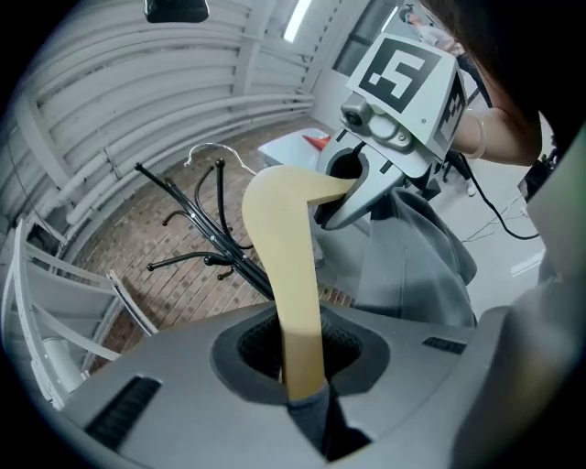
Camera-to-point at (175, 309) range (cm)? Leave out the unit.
55.8
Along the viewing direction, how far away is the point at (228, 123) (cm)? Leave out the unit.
117.4
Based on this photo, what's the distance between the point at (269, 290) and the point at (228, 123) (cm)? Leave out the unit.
170.7
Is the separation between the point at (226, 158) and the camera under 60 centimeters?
Nope.
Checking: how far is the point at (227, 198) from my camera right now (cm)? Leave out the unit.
99.7
